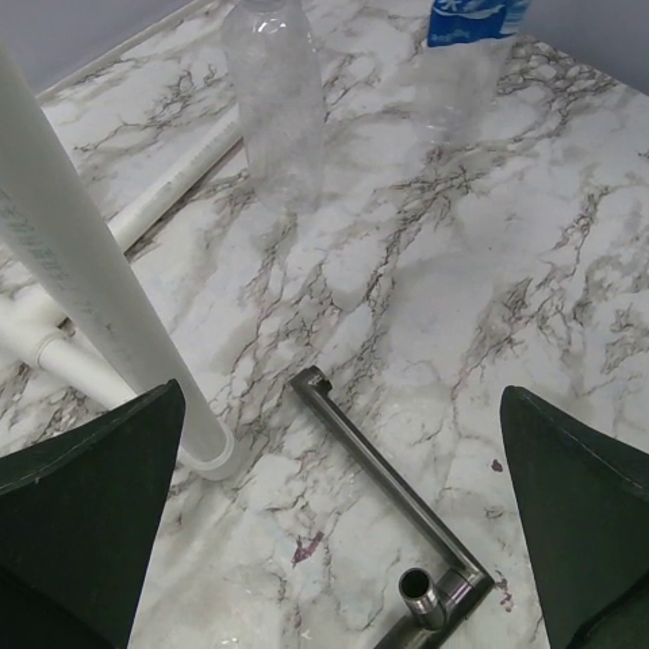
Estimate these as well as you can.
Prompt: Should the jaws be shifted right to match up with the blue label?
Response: yes

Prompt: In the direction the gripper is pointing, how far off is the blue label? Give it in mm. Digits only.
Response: 340

